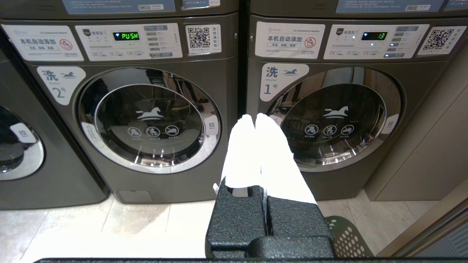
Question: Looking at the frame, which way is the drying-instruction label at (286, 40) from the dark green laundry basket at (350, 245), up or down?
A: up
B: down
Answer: A

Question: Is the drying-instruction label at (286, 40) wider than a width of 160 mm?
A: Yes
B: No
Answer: B

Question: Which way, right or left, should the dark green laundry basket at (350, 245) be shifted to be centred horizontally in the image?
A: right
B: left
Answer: B

